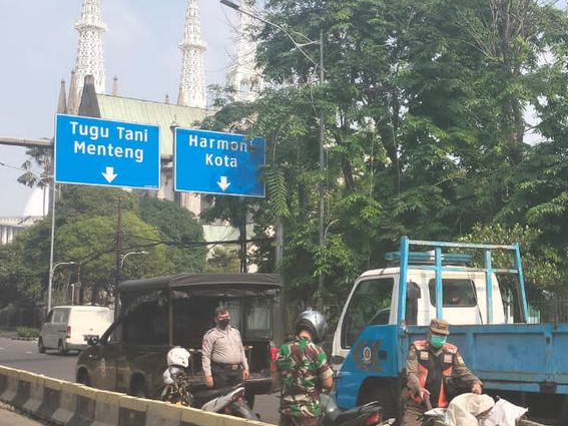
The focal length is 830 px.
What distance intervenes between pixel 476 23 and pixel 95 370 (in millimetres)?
12671

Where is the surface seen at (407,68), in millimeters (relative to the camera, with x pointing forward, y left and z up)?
(20670, -3096, 3616)

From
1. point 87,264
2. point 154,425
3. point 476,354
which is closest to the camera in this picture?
point 476,354

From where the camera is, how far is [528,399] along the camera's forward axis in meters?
7.68

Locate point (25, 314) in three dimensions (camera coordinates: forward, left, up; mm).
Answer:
(77675, 22955, -9160)

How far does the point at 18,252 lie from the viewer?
7446 centimetres

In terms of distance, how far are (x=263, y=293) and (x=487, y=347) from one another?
17.2ft

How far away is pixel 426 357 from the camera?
709 cm

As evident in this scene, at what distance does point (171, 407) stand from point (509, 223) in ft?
35.8

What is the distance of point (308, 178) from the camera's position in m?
20.1

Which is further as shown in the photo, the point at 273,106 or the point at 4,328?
the point at 4,328

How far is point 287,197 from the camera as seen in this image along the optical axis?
20.5 meters

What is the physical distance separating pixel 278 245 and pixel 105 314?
1453 cm

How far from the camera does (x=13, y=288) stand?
7681 cm

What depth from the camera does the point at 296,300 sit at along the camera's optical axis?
2222cm

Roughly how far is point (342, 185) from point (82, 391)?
39.5 feet

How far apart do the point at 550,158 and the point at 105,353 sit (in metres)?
10.2

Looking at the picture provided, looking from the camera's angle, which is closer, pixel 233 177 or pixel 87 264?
pixel 233 177

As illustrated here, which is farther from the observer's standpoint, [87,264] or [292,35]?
[87,264]

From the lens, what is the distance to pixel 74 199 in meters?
74.1

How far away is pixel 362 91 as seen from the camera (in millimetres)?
21907

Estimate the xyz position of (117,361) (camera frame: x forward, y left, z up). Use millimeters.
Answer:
(13478, 2604, -2357)

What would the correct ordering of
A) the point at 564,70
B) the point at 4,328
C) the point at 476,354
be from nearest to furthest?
the point at 476,354 → the point at 564,70 → the point at 4,328
